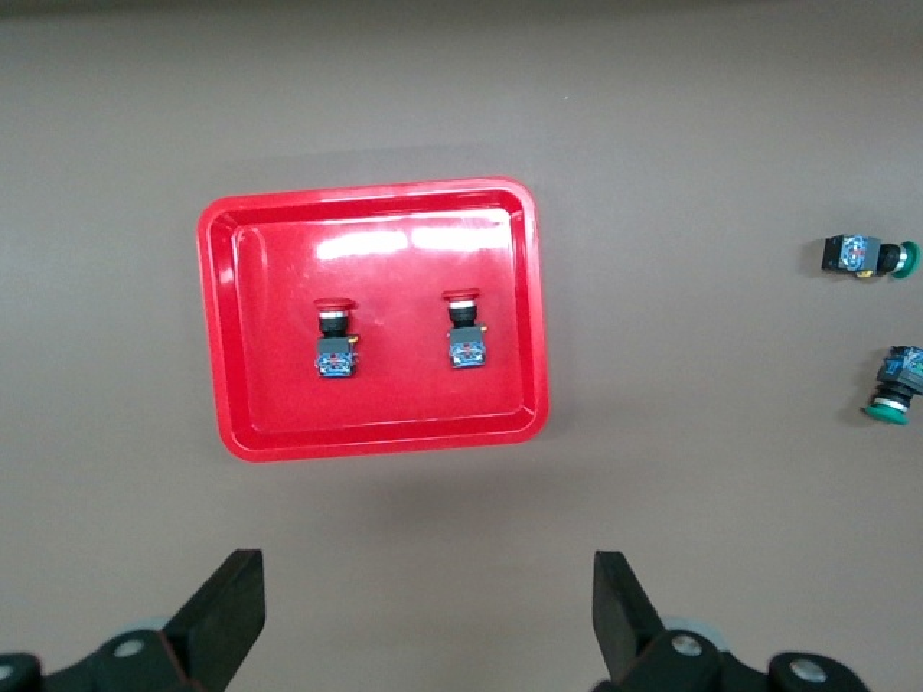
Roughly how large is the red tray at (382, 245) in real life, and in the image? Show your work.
True span ≈ 32.9 cm
Edges: (207, 332), (541, 306)
Apparent span = √((541 − 207)² + (332 − 306)²) = 335 px
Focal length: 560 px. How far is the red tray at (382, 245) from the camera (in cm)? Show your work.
Distance = focal length × true span / apparent span = 560 × 32.9 / 335 = 55.0 cm
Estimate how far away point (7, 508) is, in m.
0.588
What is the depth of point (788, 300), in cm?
58.4
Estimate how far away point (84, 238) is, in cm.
56.5
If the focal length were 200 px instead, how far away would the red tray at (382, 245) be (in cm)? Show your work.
Distance = focal length × true span / apparent span = 200 × 32.9 / 335 = 19.6 cm
